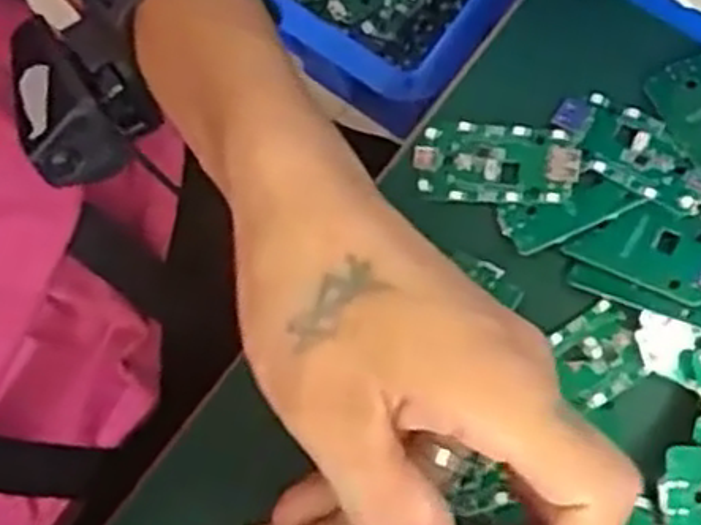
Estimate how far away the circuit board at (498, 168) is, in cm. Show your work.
Endpoints: (410, 158), (585, 171)
Real span ~ 6.7 cm
Apparent span = sqrt((585 - 410)**2 + (171 - 158)**2) = 175 px
Focal length ~ 980 px
Distance from the camera = focal length * real span / apparent span = 980 * 6.7 / 175 = 37.5 cm
